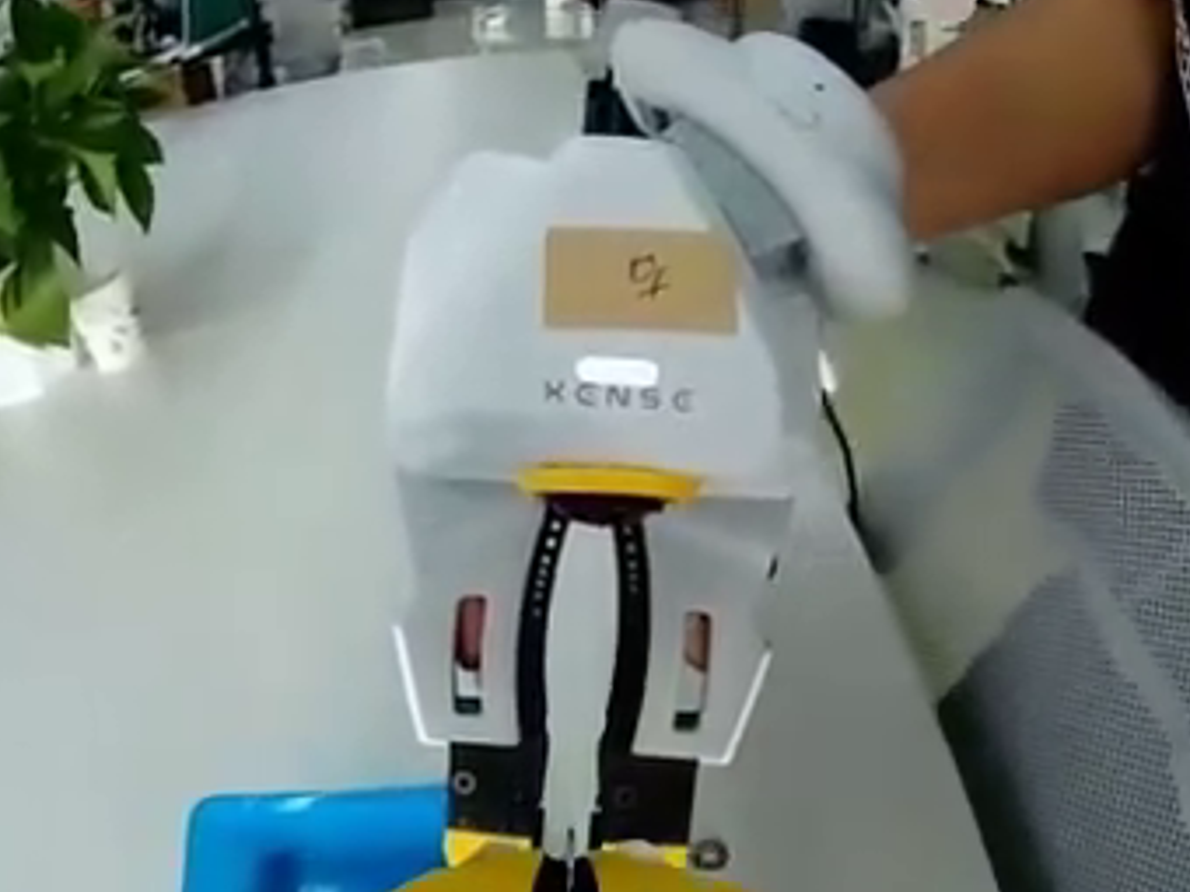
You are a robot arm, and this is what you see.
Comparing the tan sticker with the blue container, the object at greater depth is the blue container.
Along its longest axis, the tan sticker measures 2.6cm.
